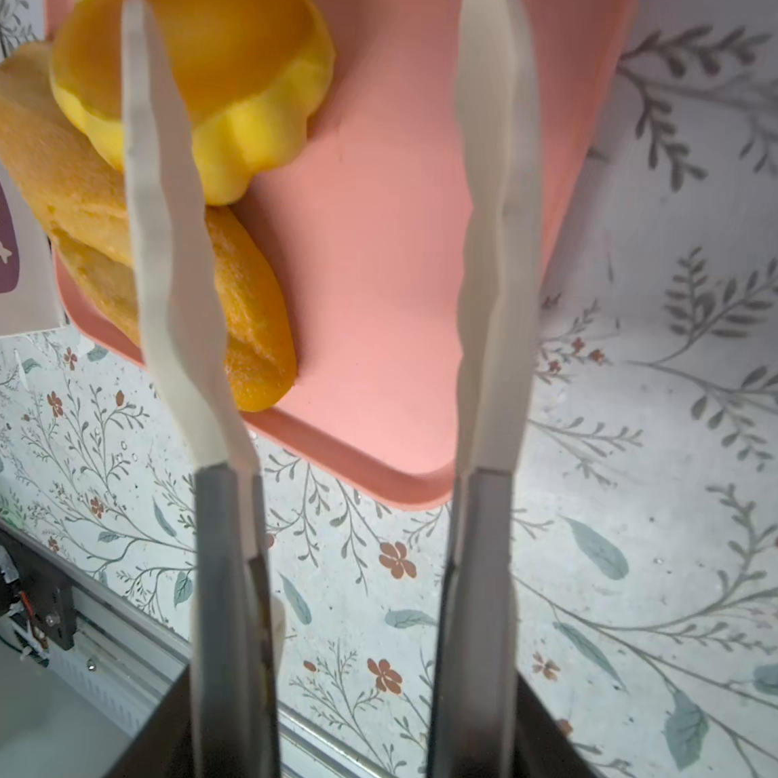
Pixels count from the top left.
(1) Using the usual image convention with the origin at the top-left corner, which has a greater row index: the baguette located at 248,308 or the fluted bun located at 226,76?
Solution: the baguette
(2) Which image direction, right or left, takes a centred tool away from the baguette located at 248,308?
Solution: right
